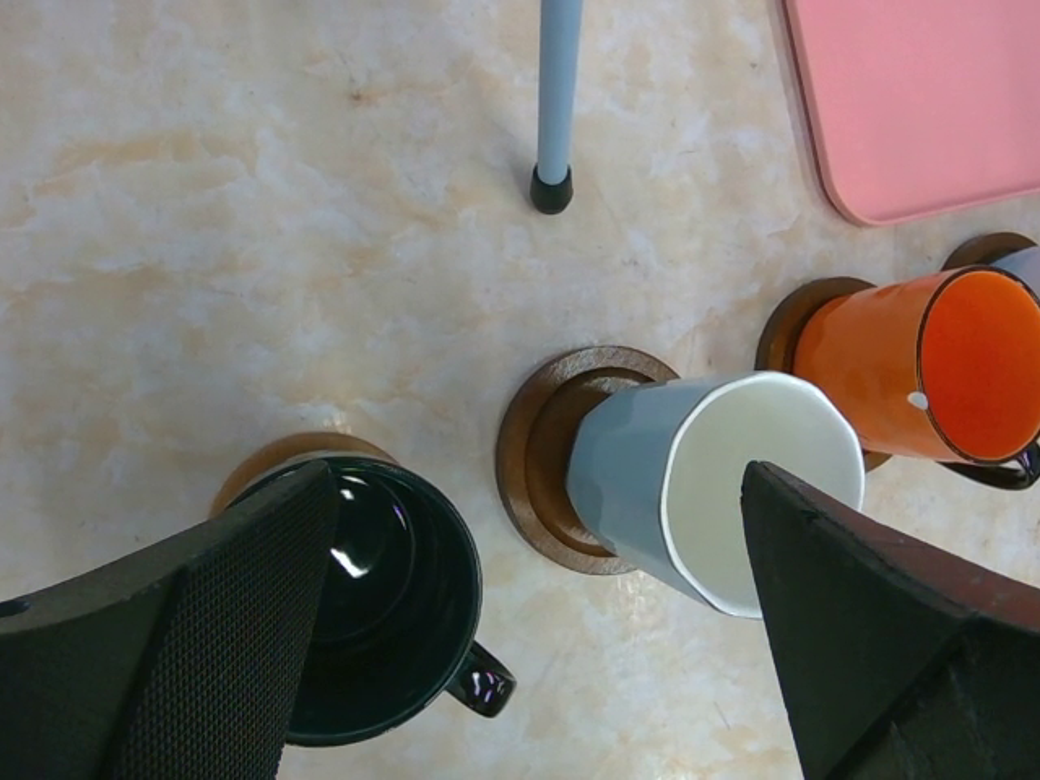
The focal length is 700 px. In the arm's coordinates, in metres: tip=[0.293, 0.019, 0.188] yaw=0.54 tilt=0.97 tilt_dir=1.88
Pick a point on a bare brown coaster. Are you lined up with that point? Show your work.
Bare brown coaster: at (585, 374)
Going straight down, the gripper lands at: (415, 457)
Error right in the picture: about 0.078 m
Error up in the picture: about 0.039 m
Picture right, in the arm's axes = (cos(yaw), sin(yaw)) = (cos(0.54), sin(0.54)) = (0.858, 0.514)
Picture up, in the arm's axes = (-sin(yaw), cos(yaw)) = (-0.514, 0.858)
Move = error right * picture right + error up * picture up = 0.078 * (0.858, 0.514) + 0.039 * (-0.514, 0.858) = (0.047, 0.074) m
New position = tip + move = (0.293, 0.019) + (0.047, 0.074) = (0.340, 0.093) m
Length of the move = sqrt(0.047^2 + 0.074^2) = 0.088 m
Lined up (within 0.02 m)? 0.088 >= 0.02, so no
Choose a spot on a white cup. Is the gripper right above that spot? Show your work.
White cup: at (671, 437)
Going straight down, the gripper lands at: (415, 457)
Error right in the picture: about 0.063 m
Error up in the picture: about 0.010 m
Picture right, in the arm's axes = (cos(yaw), sin(yaw)) = (cos(0.54), sin(0.54)) = (0.858, 0.514)
Picture up, in the arm's axes = (-sin(yaw), cos(yaw)) = (-0.514, 0.858)
Move = error right * picture right + error up * picture up = 0.063 * (0.858, 0.514) + 0.010 * (-0.514, 0.858) = (0.049, 0.041) m
New position = tip + move = (0.293, 0.019) + (0.049, 0.041) = (0.342, 0.060) m
Length of the move = sqrt(0.049^2 + 0.041^2) = 0.064 m
Lined up (within 0.02 m)? 0.064 >= 0.02, so no
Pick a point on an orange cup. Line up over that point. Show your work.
Orange cup: at (959, 340)
Going straight down, the gripper lands at: (415, 457)
Error right in the picture: about 0.257 m
Error up in the picture: about 0.058 m
Picture right, in the arm's axes = (cos(yaw), sin(yaw)) = (cos(0.54), sin(0.54)) = (0.858, 0.514)
Picture up, in the arm's axes = (-sin(yaw), cos(yaw)) = (-0.514, 0.858)
Move = error right * picture right + error up * picture up = 0.257 * (0.858, 0.514) + 0.058 * (-0.514, 0.858) = (0.191, 0.182) m
New position = tip + move = (0.293, 0.019) + (0.191, 0.182) = (0.484, 0.201) m
Length of the move = sqrt(0.191^2 + 0.182^2) = 0.264 m
Already lined up (within 0.02 m)? 0.264 >= 0.02, so no
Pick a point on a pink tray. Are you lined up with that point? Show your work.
Pink tray: at (983, 101)
Going straight down, the gripper lands at: (415, 457)
Error right in the picture: about 0.350 m
Error up in the picture: about 0.220 m
Picture right, in the arm's axes = (cos(yaw), sin(yaw)) = (cos(0.54), sin(0.54)) = (0.858, 0.514)
Picture up, in the arm's axes = (-sin(yaw), cos(yaw)) = (-0.514, 0.858)
Move = error right * picture right + error up * picture up = 0.350 * (0.858, 0.514) + 0.220 * (-0.514, 0.858) = (0.187, 0.369) m
New position = tip + move = (0.293, 0.019) + (0.187, 0.369) = (0.480, 0.388) m
Length of the move = sqrt(0.187^2 + 0.369^2) = 0.414 m
Lined up (within 0.02 m)? 0.414 >= 0.02, so no
